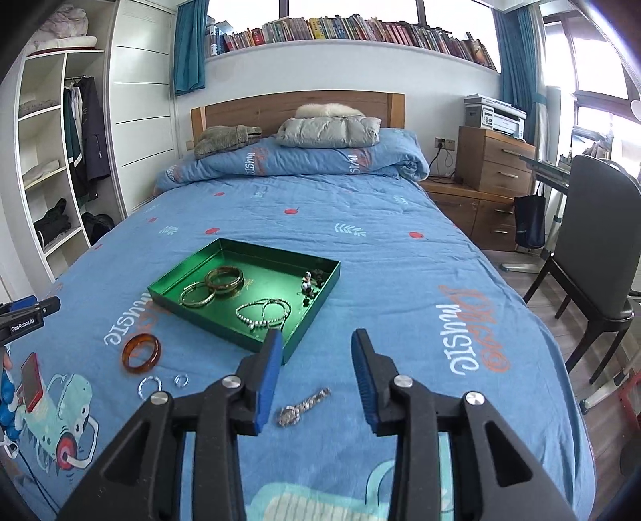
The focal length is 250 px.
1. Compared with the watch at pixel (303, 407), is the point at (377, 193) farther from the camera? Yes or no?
yes
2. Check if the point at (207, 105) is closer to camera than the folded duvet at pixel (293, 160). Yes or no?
no
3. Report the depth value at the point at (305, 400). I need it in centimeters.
25.6 cm.
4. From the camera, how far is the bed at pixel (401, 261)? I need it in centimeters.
I'd say 50.8 cm.
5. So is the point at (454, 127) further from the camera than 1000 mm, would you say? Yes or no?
yes
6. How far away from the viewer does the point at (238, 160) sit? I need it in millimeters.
1188 mm.
